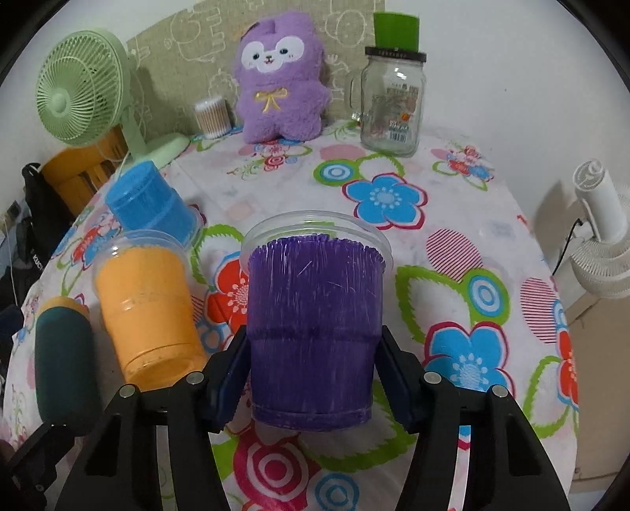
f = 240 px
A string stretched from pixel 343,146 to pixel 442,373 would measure 11.3 inches.
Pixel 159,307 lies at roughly 4.3 inches from the camera.
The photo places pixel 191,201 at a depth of 9.8 inches.
